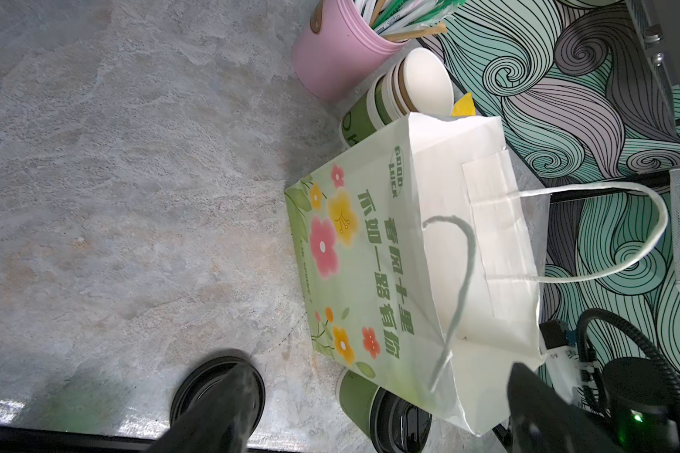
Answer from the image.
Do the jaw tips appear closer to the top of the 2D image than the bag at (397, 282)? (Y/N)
N
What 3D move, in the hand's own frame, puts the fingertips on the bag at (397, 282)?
12mm right, 63mm down and 114mm forward
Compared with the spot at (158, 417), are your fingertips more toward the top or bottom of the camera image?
top
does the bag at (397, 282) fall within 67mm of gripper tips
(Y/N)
N
